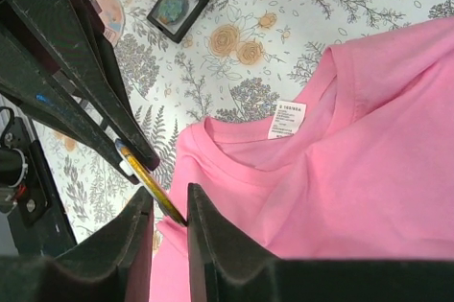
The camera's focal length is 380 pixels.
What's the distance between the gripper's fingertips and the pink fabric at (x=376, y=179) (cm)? About 24.4 cm
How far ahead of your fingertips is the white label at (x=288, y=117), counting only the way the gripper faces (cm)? About 17.9 cm
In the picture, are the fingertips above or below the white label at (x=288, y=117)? Below
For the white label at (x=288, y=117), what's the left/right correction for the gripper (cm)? Right by 11.3 cm
